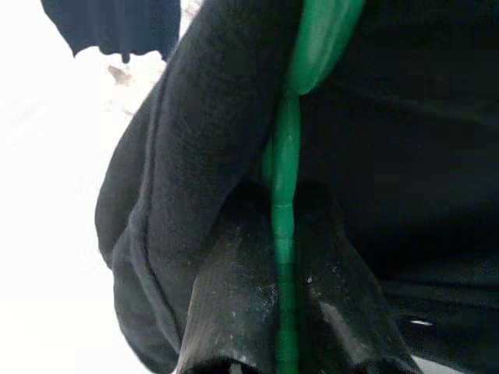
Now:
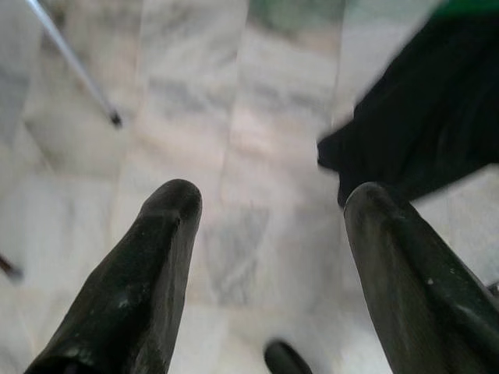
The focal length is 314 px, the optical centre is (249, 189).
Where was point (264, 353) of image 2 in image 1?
out of view
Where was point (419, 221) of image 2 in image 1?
on the gripper
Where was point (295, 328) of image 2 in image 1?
out of view
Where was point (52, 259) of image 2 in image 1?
out of view
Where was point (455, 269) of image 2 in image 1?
on the gripper
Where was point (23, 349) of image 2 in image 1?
out of view
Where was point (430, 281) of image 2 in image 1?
on the gripper
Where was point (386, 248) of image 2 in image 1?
on the gripper
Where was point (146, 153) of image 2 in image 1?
out of view
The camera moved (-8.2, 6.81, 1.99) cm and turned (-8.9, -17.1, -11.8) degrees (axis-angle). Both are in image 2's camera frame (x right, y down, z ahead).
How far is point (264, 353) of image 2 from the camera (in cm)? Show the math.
Match in image 1: out of view, so can't triangulate
Depth by eye ≈ 67.1 cm
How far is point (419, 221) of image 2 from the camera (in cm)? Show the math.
Match in image 1: it moves with the camera, so can't triangulate
Depth by eye ≈ 7.3 cm
